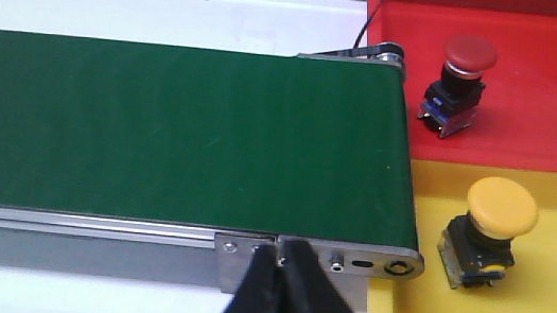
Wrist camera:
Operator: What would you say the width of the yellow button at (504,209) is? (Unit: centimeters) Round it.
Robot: Close to 4 cm.
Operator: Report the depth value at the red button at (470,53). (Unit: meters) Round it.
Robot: Approximately 0.37 m.
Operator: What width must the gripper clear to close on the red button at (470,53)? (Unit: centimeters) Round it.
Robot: About 3 cm across.
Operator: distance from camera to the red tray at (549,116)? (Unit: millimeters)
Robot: About 437 mm.
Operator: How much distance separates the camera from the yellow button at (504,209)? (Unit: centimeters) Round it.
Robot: 29 cm, roughly.
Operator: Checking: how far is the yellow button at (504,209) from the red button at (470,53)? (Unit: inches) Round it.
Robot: Best guess: 5 in.
